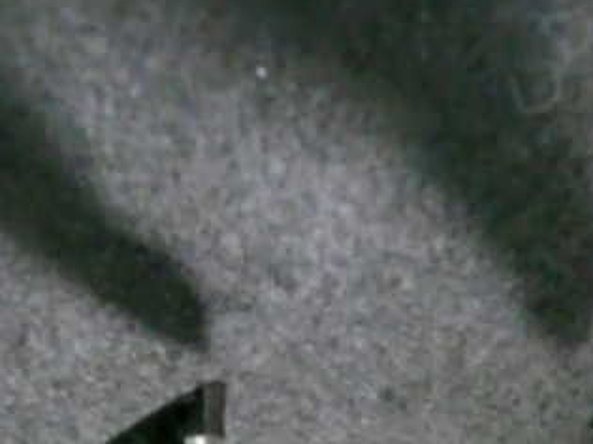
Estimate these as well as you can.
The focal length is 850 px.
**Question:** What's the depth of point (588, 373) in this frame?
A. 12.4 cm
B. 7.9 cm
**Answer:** A

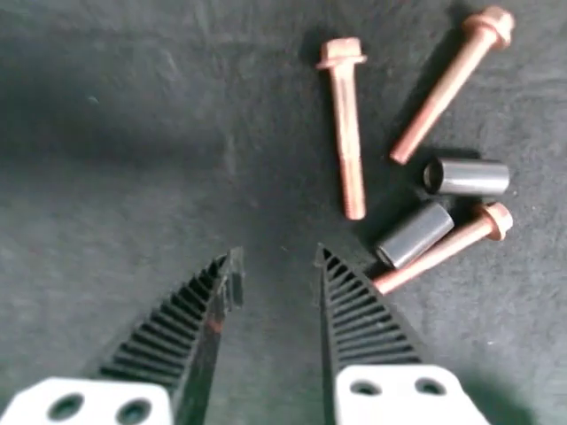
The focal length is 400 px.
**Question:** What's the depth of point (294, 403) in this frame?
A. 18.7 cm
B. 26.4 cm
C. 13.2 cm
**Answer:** A

